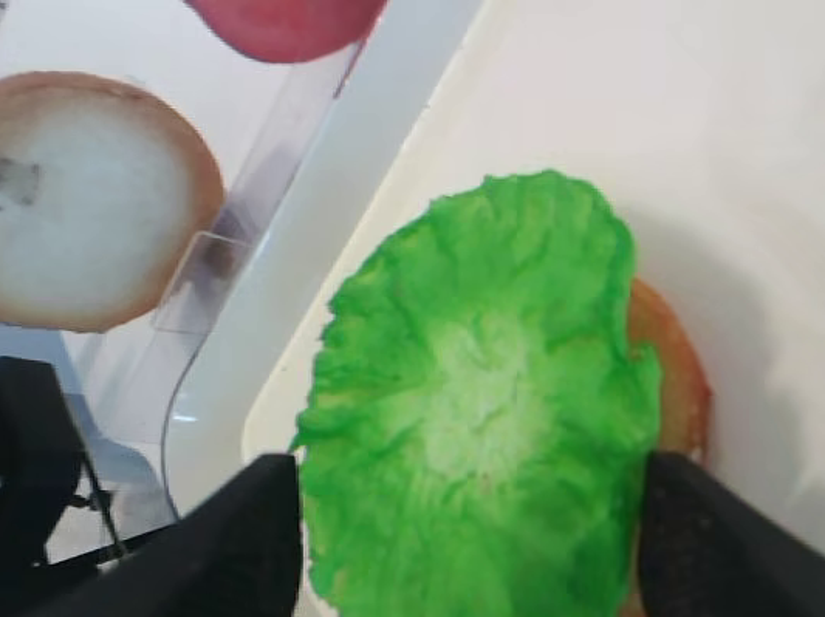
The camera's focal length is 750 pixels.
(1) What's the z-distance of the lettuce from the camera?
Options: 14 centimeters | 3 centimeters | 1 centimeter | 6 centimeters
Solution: 14 centimeters
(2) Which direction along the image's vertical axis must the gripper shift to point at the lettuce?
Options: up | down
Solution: up
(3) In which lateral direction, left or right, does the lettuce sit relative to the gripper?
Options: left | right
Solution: right
